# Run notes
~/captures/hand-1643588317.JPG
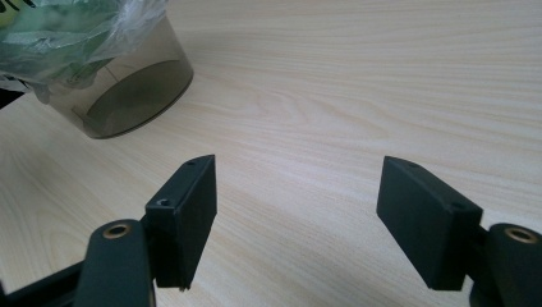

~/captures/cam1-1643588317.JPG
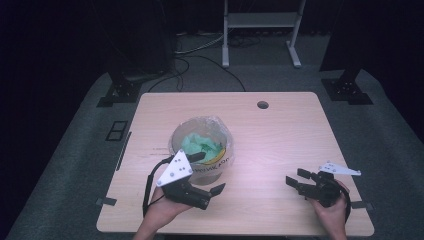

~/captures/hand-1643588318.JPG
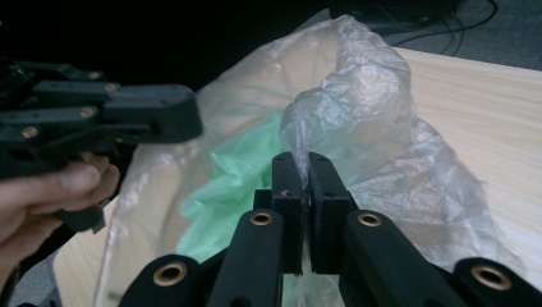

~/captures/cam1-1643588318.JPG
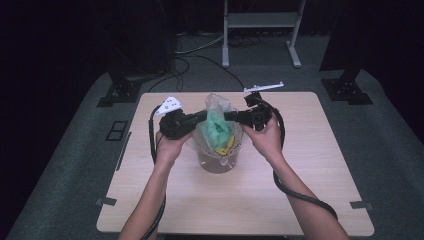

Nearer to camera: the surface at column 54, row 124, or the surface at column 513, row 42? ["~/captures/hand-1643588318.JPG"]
The surface at column 54, row 124 is the nearer one.
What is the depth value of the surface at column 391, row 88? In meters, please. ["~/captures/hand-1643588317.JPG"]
Looks like 0.202 m.
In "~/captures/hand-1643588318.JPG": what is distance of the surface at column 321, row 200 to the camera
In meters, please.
Somewhere near 0.076 m.
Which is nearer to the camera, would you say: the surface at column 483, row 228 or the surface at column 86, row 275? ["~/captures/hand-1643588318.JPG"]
Closer: the surface at column 483, row 228
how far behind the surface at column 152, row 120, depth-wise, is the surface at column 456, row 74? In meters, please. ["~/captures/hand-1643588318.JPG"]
0.238 m behind.
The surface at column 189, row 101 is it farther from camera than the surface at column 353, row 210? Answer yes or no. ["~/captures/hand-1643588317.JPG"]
Yes.
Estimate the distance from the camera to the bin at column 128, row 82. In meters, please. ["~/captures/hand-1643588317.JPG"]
Roughly 0.255 m from the viewpoint.
